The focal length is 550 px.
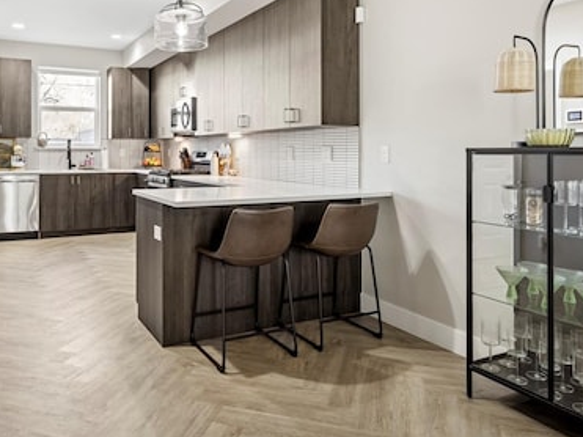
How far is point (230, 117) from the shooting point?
18.2ft

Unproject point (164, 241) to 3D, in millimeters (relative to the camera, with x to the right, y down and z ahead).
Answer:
(-785, 139, 3312)

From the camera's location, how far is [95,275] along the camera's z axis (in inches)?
202

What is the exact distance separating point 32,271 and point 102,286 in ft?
3.54

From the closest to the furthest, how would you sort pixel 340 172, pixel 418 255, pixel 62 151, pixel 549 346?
pixel 549 346
pixel 418 255
pixel 340 172
pixel 62 151

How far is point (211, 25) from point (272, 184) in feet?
5.99

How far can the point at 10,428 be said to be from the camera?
230 centimetres

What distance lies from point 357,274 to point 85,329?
1996 mm

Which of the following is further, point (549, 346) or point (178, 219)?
point (178, 219)

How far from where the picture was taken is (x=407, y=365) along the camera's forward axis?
3.22 m

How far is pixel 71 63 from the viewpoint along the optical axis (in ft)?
25.8

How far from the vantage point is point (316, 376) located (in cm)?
300

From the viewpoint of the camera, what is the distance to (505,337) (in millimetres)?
2826

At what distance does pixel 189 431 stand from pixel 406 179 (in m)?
2.22

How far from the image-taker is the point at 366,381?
9.72 feet

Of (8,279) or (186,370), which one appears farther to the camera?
(8,279)

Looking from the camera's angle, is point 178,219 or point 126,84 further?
point 126,84

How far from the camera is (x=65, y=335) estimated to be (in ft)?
11.4

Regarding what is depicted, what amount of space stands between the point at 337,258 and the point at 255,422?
5.74 ft

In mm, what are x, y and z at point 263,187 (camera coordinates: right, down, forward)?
(-237, -250, 4431)

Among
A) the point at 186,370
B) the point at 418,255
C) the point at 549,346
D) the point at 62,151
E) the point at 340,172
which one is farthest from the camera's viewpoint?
the point at 62,151

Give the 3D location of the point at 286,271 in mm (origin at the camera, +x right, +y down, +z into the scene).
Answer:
(-37, 332, 3503)

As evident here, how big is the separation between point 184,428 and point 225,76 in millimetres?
4029
